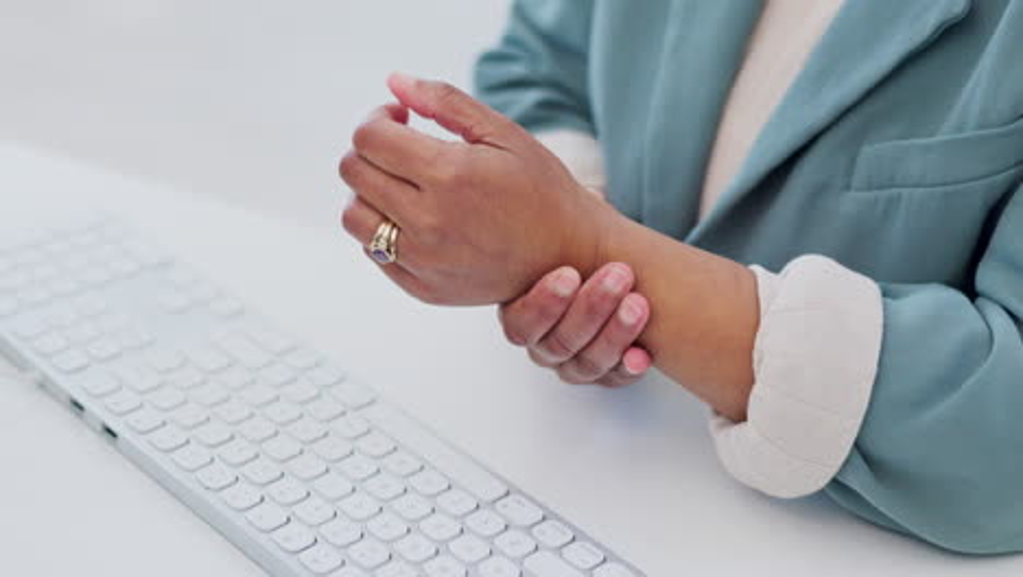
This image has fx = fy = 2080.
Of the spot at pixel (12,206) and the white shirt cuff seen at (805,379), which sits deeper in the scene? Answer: That's the spot at pixel (12,206).
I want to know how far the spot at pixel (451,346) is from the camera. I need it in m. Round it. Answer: Approximately 1.3 m.
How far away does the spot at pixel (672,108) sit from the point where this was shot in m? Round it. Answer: That's 1.3 m.
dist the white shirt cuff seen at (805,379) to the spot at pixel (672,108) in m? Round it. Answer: About 0.3 m.
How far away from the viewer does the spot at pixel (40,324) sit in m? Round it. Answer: That's 1.2 m.
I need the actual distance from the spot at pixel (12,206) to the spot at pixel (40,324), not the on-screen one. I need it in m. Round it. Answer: It comes to 0.2 m.
